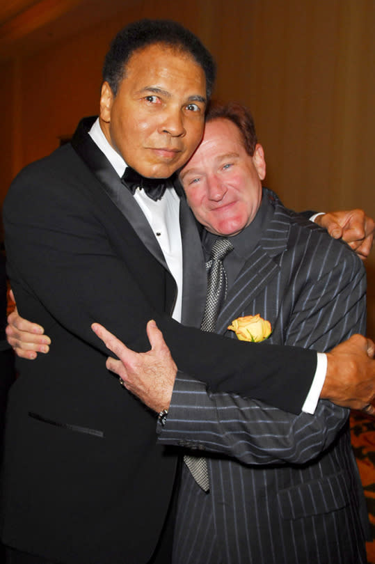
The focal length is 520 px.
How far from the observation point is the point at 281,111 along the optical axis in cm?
543

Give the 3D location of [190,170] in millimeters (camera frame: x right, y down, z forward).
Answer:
(10, -385, 1799)

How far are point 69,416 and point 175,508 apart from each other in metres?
0.53

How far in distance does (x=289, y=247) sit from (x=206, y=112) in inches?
21.9

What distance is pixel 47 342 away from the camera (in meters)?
1.47

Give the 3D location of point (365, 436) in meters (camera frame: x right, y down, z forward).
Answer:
(1.22, 1.06, 3.58)

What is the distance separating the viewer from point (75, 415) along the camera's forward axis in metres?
1.42

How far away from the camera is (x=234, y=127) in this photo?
1773 millimetres

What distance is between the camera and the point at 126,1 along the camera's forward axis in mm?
7922

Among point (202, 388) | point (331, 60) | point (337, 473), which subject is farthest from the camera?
point (331, 60)

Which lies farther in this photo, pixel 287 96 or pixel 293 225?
pixel 287 96

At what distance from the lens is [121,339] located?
4.20 ft

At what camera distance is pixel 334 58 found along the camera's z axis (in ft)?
15.8

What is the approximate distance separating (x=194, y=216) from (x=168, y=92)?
0.56 meters

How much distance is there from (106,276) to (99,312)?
0.30 ft

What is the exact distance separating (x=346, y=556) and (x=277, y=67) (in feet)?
16.2

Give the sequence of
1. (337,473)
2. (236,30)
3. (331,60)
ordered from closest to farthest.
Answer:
1. (337,473)
2. (331,60)
3. (236,30)

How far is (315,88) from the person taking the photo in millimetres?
5035

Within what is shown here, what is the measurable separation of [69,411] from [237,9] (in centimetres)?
566

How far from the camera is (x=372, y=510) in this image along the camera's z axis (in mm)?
2926

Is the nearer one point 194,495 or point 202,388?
point 202,388

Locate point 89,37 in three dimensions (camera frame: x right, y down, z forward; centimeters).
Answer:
(-177, -439, 941)

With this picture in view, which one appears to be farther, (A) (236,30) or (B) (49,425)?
(A) (236,30)
